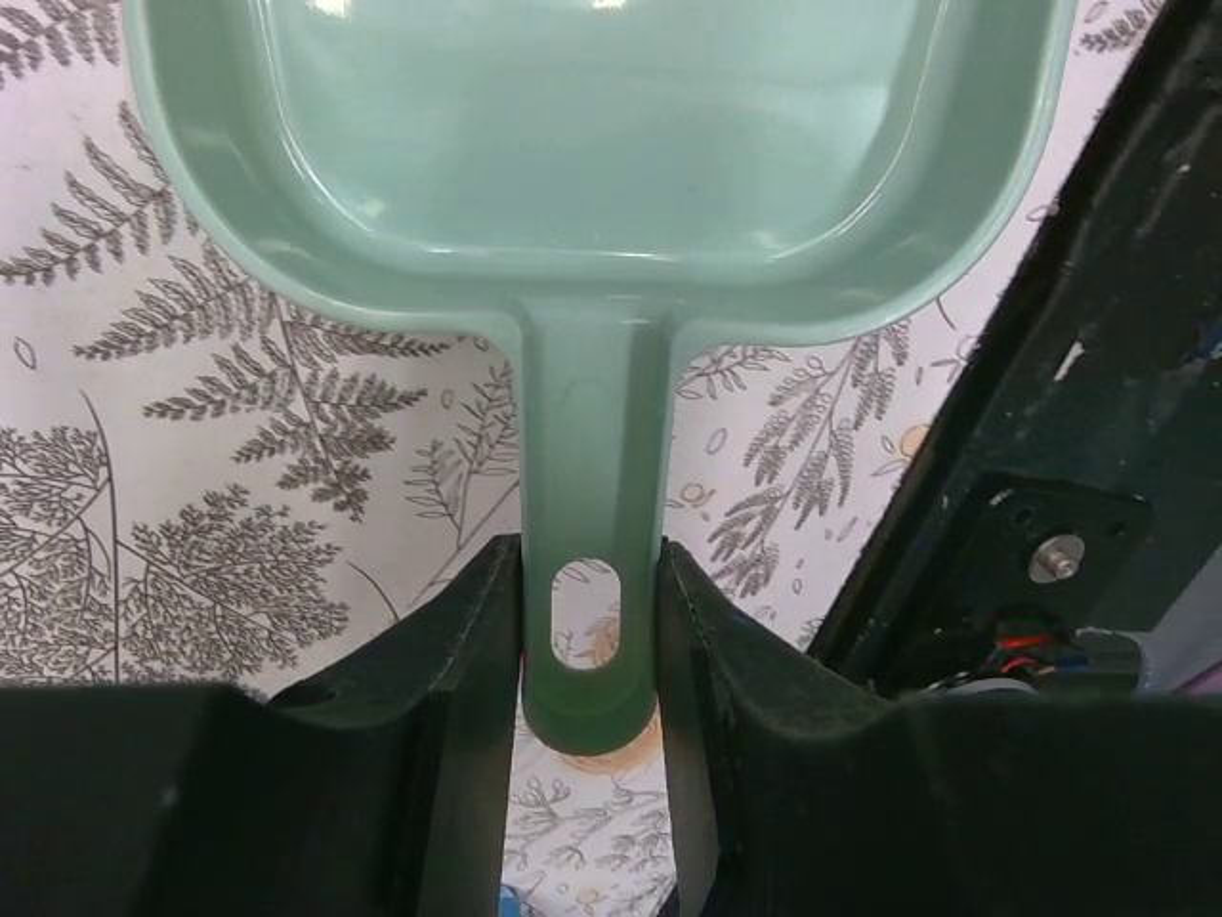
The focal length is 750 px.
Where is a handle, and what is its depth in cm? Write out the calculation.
Pixel: (596, 371)
Edge pixels: (524, 529), (659, 529)
Apparent size = 659 − 524 = 135 px
Real size ≈ 2.3 cm
Depth = focal length × real size ÷ apparent size = 750 × 2.3 ÷ 135 = 12.8 cm
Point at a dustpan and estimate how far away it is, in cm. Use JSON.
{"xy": [613, 190], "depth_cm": 13.5}
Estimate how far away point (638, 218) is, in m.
0.14
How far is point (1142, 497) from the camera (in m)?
0.25
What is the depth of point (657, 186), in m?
0.14
